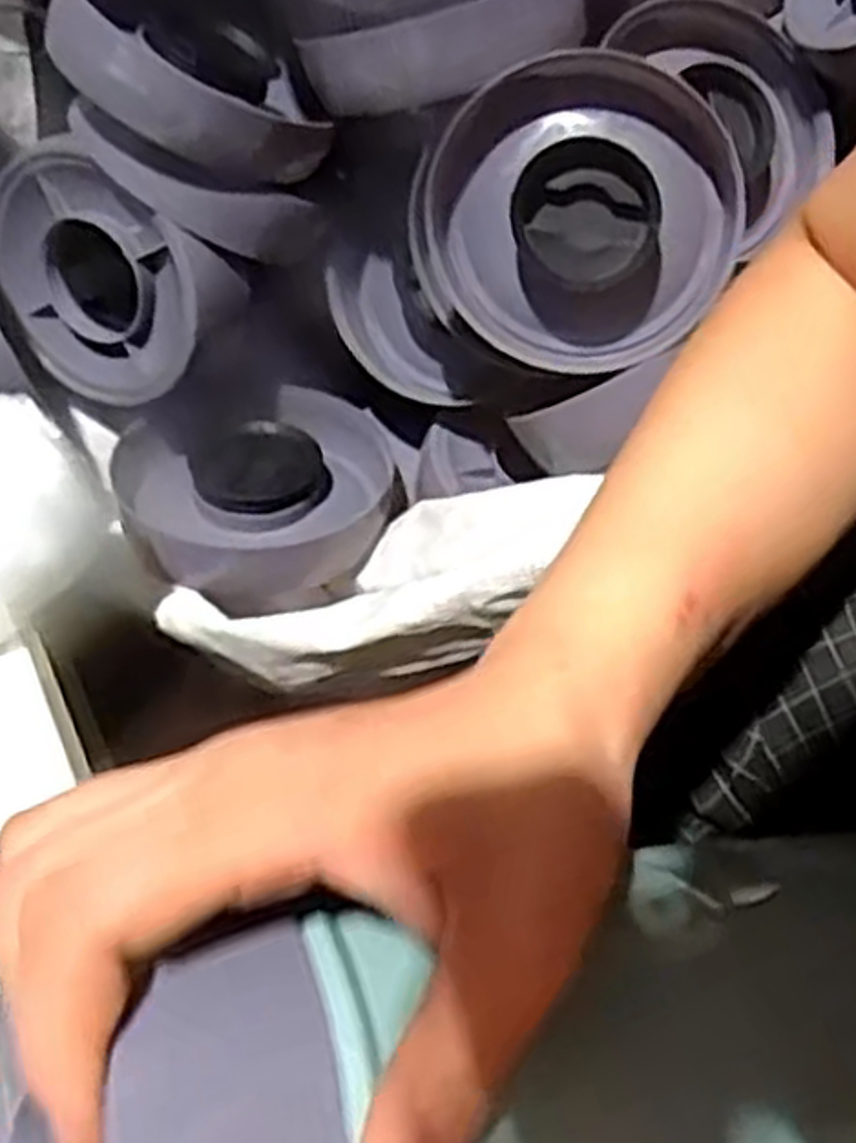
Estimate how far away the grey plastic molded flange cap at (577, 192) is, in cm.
61.8
